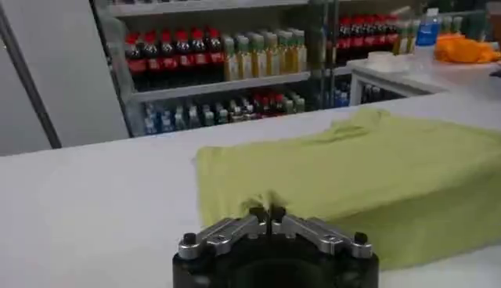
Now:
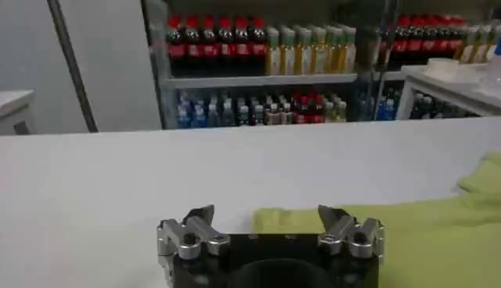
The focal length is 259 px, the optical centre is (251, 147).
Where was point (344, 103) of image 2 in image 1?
[303, 100]
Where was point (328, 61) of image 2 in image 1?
[282, 62]
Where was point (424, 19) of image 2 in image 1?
[363, 18]
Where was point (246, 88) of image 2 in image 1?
[210, 94]
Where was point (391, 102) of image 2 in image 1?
[345, 94]
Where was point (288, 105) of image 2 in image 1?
[251, 107]
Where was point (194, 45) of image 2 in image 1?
[154, 59]
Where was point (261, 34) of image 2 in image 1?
[217, 43]
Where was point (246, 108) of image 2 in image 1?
[211, 114]
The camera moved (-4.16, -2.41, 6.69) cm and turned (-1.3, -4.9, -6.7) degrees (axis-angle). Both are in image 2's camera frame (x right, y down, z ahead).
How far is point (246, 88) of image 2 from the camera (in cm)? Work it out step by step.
Same point in image 1: (210, 94)
Lens distortion: small
Without the rotation = (210, 94) rotated by (1.3, 4.9, 6.7) degrees = (239, 85)
Parallax in x = 239 - 246 = -7 px, too small to triangulate
Depth by eye ≈ 141.1 cm
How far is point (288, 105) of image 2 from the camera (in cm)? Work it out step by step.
Same point in image 1: (251, 107)
Lens distortion: small
Without the rotation = (251, 107) rotated by (1.3, 4.9, 6.7) degrees = (278, 102)
Parallax in x = 278 - 288 = -10 px
Pixels from centre = 278 - 251 = 27 px
Depth = (focal length · move right - pixels from centre · move ahead) / parallax = (259 · (-4.16) - 27 · 6.69) / (-10) = (-1077.44 - 180.63) / (-10) = -1258.07 / (-10) = 125.8 cm
